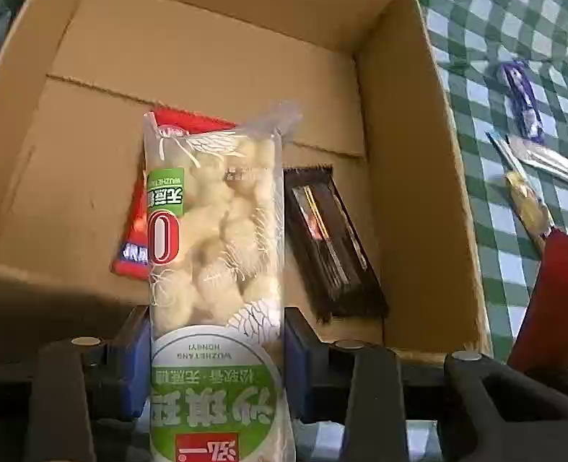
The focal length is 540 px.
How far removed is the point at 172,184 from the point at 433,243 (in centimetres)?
22.8

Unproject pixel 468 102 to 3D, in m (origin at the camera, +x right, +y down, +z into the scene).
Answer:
(0.217, -0.144, 0.586)

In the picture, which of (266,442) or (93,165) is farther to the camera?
(93,165)

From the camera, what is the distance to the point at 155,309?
0.442 feet

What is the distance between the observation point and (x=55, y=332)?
232mm

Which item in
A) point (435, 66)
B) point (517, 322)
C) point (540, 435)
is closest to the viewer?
point (540, 435)

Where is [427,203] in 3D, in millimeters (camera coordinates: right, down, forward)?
(96, -17, 348)

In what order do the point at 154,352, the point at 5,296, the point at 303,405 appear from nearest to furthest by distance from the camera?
1. the point at 303,405
2. the point at 154,352
3. the point at 5,296

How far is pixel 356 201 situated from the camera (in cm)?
41.3

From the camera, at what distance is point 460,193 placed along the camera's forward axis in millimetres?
316

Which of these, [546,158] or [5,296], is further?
[546,158]

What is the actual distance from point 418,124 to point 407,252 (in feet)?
0.310

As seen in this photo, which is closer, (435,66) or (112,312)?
(112,312)

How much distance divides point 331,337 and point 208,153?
226 millimetres

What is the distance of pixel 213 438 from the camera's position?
0.429 ft

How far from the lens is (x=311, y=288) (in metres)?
0.356

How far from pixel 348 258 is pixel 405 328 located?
0.062 m

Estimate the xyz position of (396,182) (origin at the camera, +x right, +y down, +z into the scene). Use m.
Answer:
(0.083, -0.035, 0.390)

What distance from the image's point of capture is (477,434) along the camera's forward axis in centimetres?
7.2

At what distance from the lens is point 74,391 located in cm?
7.9

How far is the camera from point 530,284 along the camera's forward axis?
48.3 cm

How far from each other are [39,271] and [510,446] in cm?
28.4

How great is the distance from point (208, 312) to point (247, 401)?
0.083 ft
